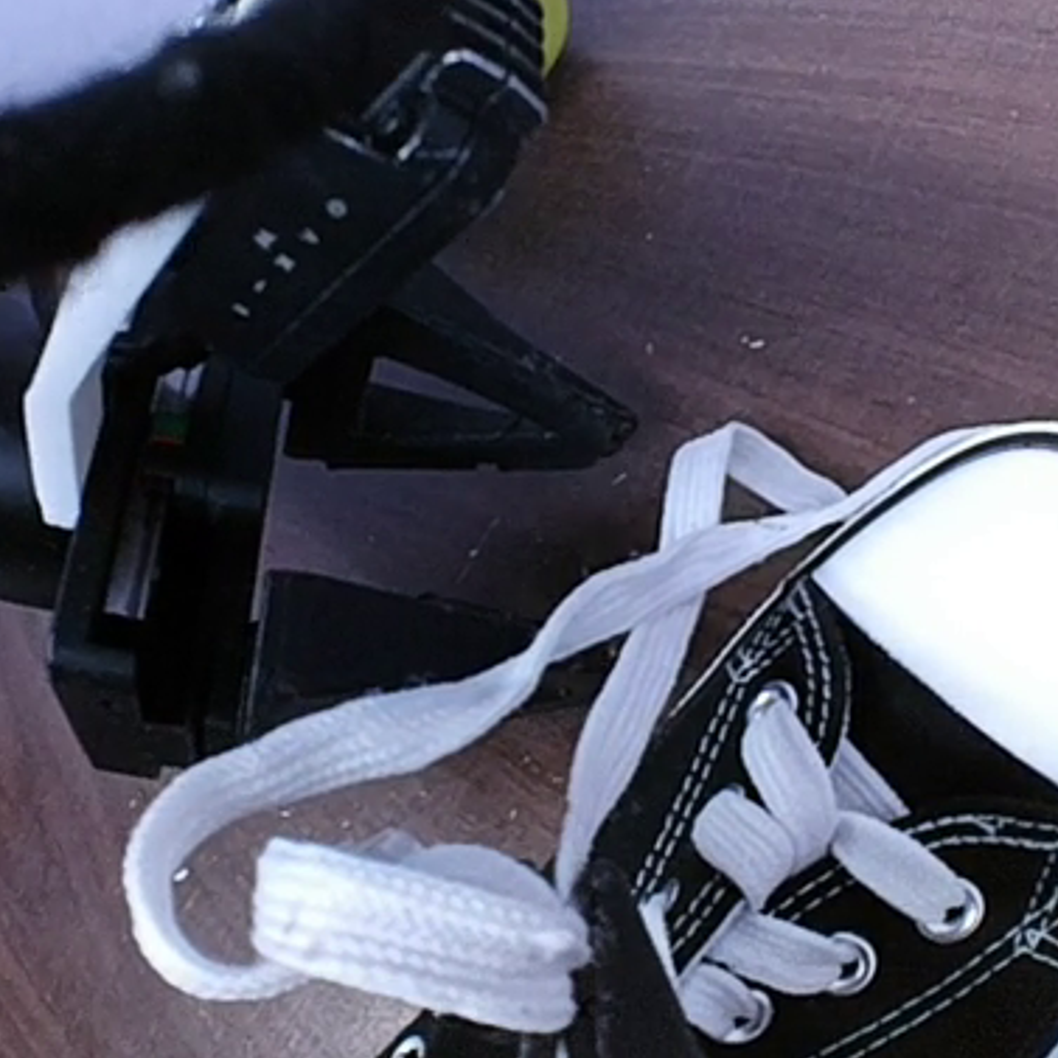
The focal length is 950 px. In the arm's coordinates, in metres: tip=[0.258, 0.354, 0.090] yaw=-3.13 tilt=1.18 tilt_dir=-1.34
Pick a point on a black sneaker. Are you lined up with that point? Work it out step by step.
Black sneaker: pixel (916, 832)
Going straight down, the gripper lands at: (562, 899)
Offset right in the image: about 0.033 m
Offset up in the image: about 0.010 m
Image right, in the arm's axes = (cos(yaw), sin(yaw)) = (cos(-3.13), sin(-3.13)) = (-1.000, -0.012)
Image up, in the arm's axes = (-sin(yaw), cos(yaw)) = (0.012, -1.000)
Move = offset right * image right + offset up * image up = 0.033 * (-1.000, -0.012) + 0.010 * (0.012, -1.000) = (-0.033, -0.010) m
Target = tip + move = (0.258, 0.354) + (-0.033, -0.010) = (0.225, 0.344) m
Distance to move = sqrt((-0.033)^2 + (-0.010)^2) = 0.034 m
Lined up (within 0.02 m)? 0.034 >= 0.02, so no
